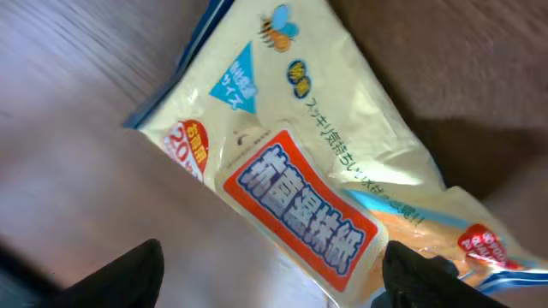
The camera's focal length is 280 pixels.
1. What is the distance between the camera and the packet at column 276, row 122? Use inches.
6 in.
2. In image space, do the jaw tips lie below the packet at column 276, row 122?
Yes.
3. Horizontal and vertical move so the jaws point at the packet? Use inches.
0 in right; 1 in up.
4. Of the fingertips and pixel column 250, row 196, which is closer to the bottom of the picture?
The fingertips.
